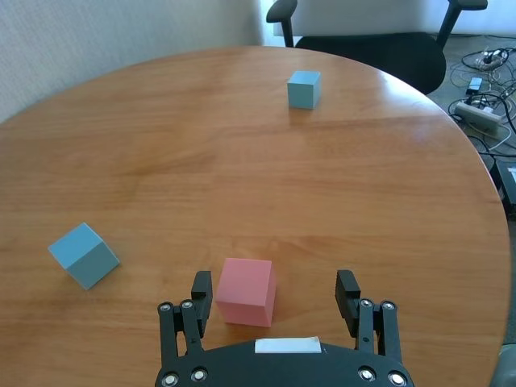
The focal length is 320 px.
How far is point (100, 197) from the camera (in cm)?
30.7
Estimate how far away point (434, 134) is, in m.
0.303
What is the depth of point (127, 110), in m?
0.421
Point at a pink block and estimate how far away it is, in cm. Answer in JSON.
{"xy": [246, 291], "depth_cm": 18.3}
